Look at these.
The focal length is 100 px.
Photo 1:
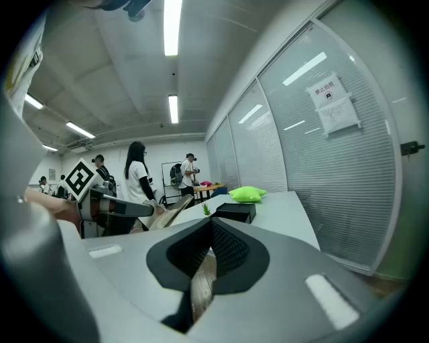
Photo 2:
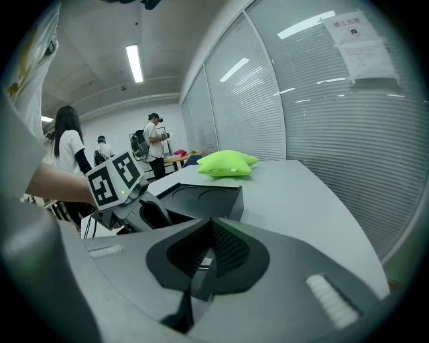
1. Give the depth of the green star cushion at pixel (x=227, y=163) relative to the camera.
It's 1.6ft away.
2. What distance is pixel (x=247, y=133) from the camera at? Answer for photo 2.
The camera is 3.3ft from pixel (x=247, y=133).
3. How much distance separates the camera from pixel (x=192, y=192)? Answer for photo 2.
1.0ft or so.
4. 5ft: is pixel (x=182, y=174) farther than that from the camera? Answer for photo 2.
No
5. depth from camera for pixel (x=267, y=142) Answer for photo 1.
The camera is 4.0ft from pixel (x=267, y=142).
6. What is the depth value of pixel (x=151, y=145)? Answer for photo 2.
About 5.2ft from the camera.
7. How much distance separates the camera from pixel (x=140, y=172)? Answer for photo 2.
0.6ft, roughly.
